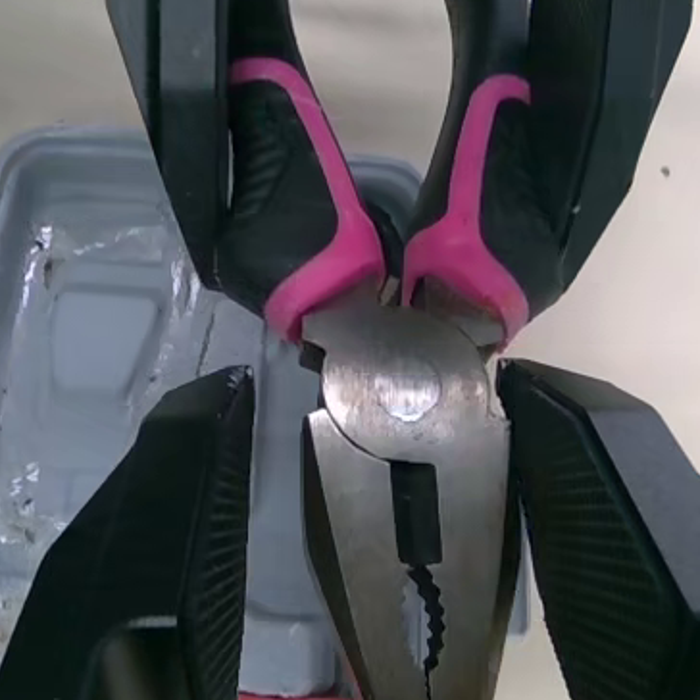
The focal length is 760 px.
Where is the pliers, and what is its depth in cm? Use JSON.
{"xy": [408, 433], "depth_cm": 9.3}
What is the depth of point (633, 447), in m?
0.069
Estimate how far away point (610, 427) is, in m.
0.072
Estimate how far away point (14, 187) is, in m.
0.206
